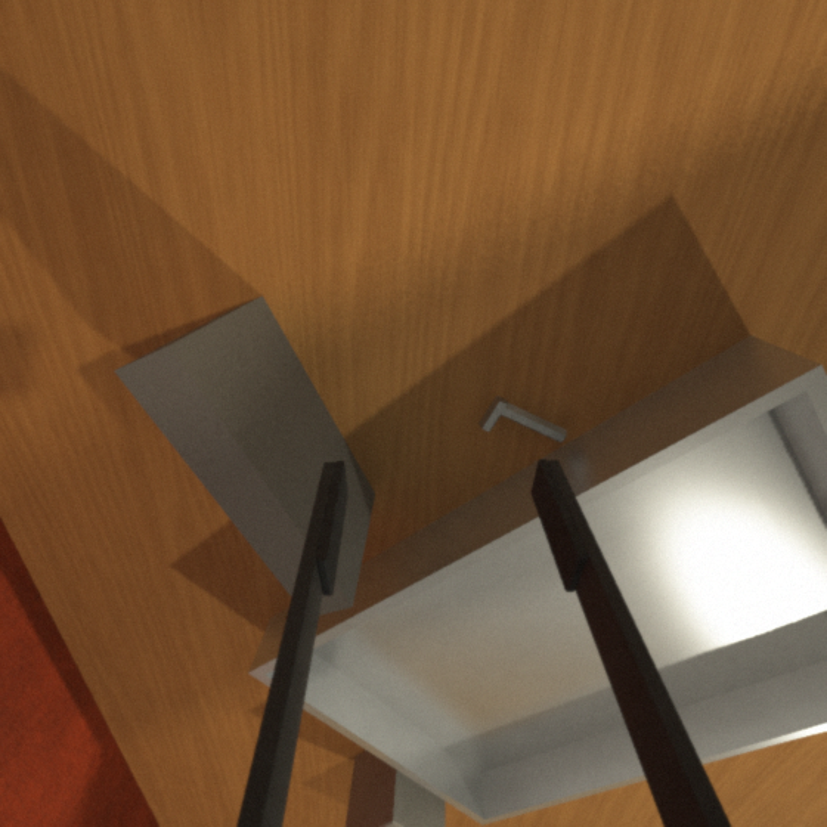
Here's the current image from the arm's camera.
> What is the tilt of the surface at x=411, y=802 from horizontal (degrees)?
About 90 deg
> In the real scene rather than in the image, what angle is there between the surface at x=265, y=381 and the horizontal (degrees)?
About 90 deg
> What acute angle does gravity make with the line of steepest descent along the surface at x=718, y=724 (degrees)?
About 0 deg
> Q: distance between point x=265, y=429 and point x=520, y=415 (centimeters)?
About 12.2 centimeters
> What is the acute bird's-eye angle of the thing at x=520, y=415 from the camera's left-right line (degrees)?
About 25 deg
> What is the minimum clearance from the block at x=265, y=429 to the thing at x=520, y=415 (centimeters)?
About 7.2 centimeters
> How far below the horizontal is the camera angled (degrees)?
About 63 deg
